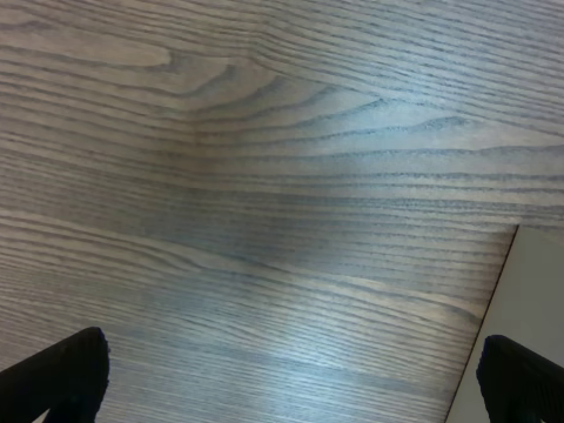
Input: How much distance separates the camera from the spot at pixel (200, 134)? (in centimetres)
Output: approx. 24.4 centimetres
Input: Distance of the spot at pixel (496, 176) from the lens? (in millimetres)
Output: approx. 241 millimetres
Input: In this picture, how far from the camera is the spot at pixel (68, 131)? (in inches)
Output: approx. 9.8 inches
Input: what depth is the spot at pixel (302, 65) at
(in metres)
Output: approx. 0.231 metres
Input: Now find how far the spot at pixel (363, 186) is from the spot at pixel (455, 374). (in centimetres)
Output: approx. 15.9 centimetres
